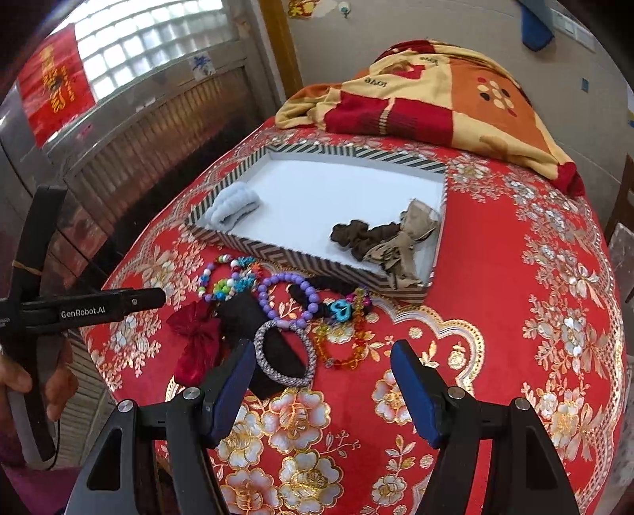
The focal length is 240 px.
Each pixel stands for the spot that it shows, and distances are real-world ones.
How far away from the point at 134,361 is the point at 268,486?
23.0 centimetres

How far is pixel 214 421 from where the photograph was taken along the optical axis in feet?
0.211

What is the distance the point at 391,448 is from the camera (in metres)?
0.160

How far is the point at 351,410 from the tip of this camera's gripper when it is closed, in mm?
95

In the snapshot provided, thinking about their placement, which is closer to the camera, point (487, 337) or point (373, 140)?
point (487, 337)

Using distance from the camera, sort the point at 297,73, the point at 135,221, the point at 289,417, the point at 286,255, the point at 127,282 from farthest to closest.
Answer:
1. the point at 297,73
2. the point at 135,221
3. the point at 127,282
4. the point at 286,255
5. the point at 289,417

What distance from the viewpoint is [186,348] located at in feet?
0.726

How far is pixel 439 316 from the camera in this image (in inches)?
8.51

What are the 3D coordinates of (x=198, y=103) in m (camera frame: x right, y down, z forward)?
(-0.332, -0.488, 0.479)

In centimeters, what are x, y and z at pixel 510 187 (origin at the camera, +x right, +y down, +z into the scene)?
(32.7, -15.9, 30.2)

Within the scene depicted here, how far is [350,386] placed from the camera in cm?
19.7

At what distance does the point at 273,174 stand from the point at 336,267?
0.261 m

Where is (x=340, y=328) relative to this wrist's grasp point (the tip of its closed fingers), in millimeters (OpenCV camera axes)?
(19, 8, 99)

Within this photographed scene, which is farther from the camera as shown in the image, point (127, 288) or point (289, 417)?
point (289, 417)

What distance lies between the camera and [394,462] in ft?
0.499

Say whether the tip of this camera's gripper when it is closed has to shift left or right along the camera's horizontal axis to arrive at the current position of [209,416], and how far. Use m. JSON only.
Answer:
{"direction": "left", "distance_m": 0.037}

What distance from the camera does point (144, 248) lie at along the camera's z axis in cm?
36.7

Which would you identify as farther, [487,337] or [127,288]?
[487,337]

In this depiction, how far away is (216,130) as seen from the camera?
57.8cm

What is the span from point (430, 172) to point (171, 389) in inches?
17.71

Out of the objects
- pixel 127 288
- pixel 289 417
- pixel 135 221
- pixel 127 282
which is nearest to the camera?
pixel 127 288

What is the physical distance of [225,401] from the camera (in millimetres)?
76

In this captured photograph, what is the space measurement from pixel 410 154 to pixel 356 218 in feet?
0.689

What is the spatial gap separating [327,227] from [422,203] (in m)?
0.121

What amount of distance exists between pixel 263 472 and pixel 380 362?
0.147 meters

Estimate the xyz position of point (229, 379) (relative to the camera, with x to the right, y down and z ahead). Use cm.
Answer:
(-3.5, 3.8, 8.4)

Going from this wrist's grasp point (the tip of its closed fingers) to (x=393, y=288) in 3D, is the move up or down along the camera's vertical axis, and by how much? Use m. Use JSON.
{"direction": "up", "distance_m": 0.029}
